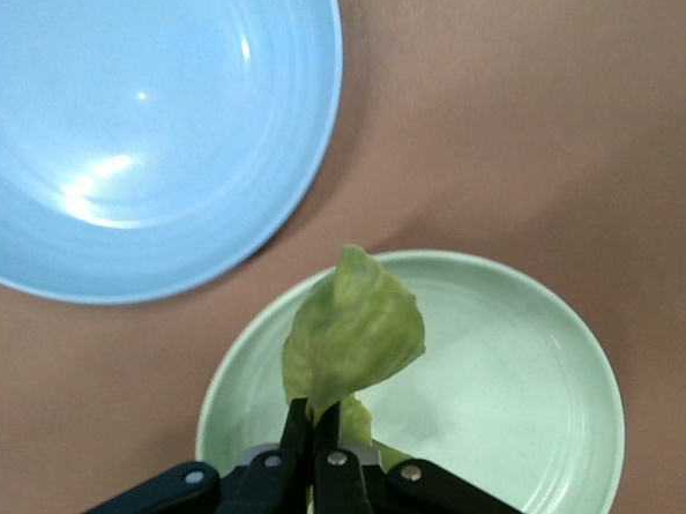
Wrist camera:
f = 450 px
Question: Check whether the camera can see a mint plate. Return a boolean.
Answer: True

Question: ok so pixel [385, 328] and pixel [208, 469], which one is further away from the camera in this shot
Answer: pixel [385, 328]

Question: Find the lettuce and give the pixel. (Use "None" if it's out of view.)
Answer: [352, 339]

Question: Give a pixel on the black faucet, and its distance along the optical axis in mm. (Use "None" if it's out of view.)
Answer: None

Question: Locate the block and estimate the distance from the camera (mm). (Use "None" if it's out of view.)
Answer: None

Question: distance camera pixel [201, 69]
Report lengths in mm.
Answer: 193

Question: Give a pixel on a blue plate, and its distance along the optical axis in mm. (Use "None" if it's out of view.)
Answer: [125, 131], 197 mm

